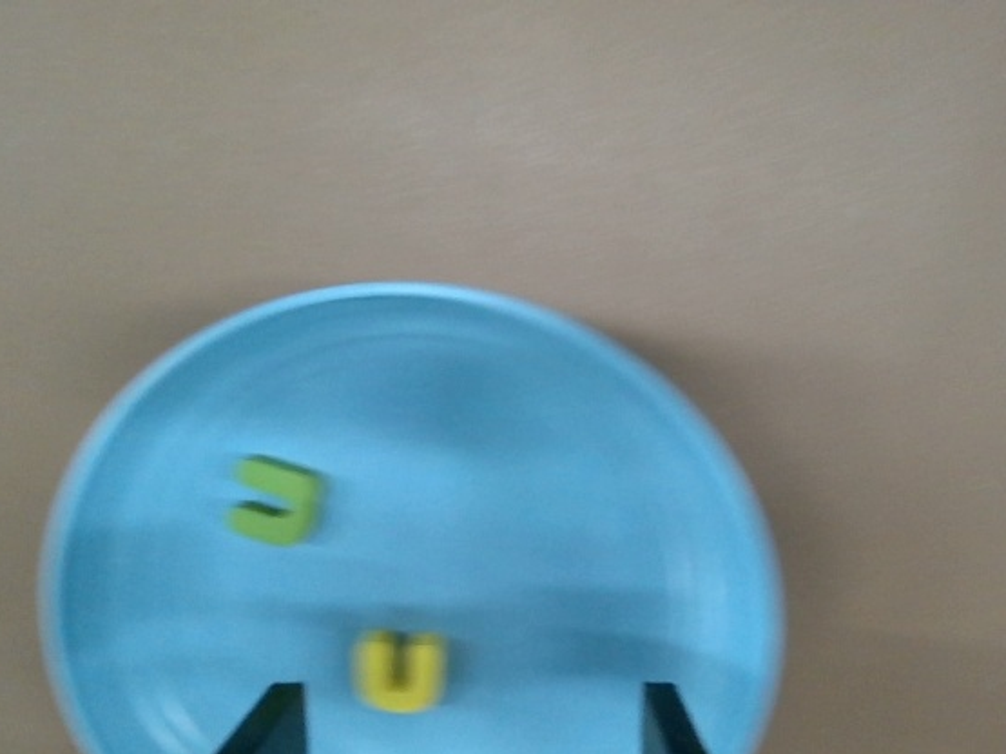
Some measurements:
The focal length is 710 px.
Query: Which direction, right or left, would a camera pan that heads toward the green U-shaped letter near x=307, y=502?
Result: Left.
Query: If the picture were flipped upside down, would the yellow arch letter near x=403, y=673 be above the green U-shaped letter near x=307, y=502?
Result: Yes.
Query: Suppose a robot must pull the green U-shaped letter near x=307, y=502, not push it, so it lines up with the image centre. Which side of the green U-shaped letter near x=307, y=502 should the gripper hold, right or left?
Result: Right.
